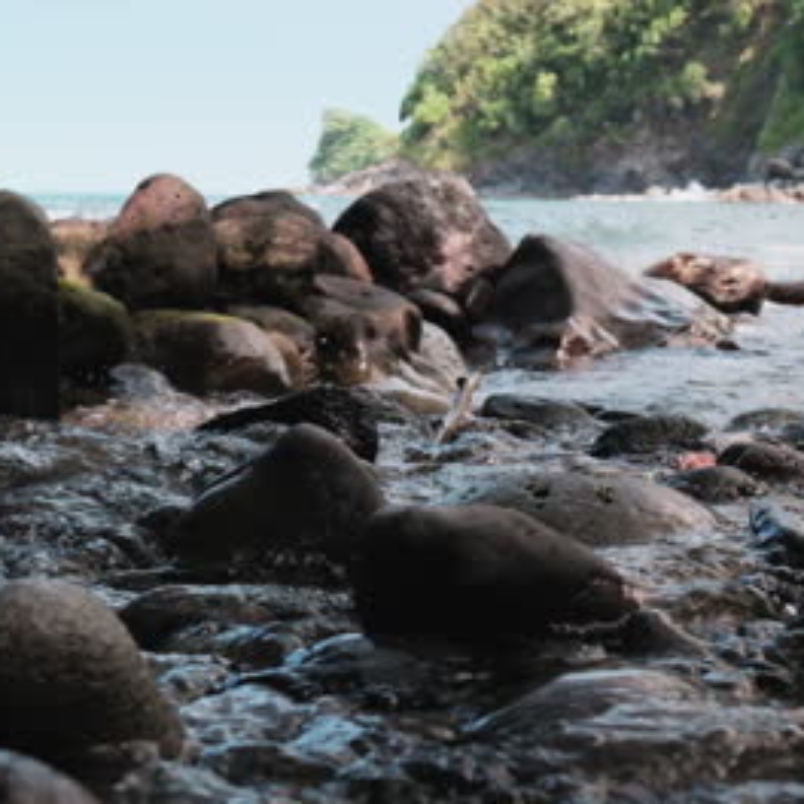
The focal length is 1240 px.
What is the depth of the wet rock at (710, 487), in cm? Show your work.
Edge pixels: (675, 488), (760, 482)
Real span: about 31.3 cm
Span in pixels = sqrt((760 - 675)^2 + (488 - 482)^2) = 85 px
Depth = focal length * real span / span in pixels = 1240 * 31.3 / 85 = 456.6 cm
